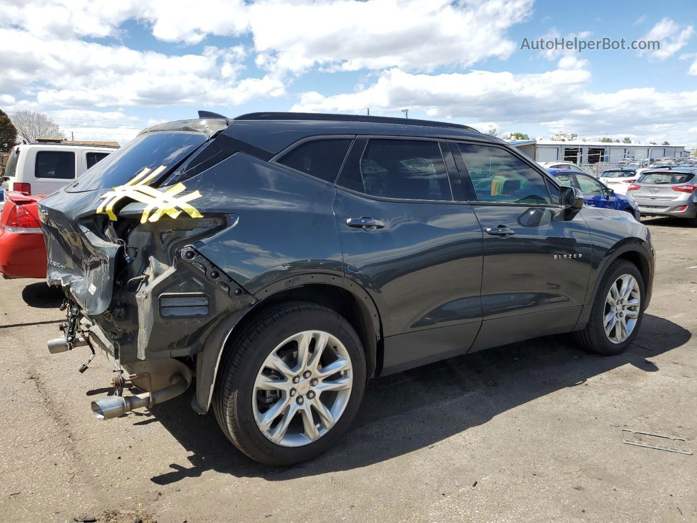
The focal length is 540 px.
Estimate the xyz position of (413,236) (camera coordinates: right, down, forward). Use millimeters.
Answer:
(396, -151, 3320)

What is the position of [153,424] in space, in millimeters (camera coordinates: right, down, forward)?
(-1253, 1046, 3508)

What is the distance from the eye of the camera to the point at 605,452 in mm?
3191

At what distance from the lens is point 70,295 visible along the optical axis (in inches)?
126

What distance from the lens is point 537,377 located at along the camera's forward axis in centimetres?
432

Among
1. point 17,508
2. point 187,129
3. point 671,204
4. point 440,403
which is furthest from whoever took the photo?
point 671,204

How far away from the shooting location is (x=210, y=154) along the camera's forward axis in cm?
286

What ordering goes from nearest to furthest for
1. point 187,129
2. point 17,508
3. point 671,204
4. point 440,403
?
1. point 17,508
2. point 187,129
3. point 440,403
4. point 671,204

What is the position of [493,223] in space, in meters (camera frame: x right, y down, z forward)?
(0.99, -0.26, 3.73)

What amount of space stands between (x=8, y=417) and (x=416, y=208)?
9.74ft

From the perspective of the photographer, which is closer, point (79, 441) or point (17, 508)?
point (17, 508)

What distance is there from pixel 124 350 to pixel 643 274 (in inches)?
175

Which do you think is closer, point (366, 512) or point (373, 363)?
point (366, 512)

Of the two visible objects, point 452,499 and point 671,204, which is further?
point 671,204

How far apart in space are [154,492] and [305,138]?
206cm

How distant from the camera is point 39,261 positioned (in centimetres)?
576

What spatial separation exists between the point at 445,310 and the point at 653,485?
146 centimetres

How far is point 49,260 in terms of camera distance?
139 inches

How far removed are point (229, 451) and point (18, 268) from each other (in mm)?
3904

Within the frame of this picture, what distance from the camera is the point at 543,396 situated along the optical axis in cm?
396

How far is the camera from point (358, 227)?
3.13m

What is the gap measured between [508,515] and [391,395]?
57.0 inches

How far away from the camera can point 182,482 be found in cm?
287
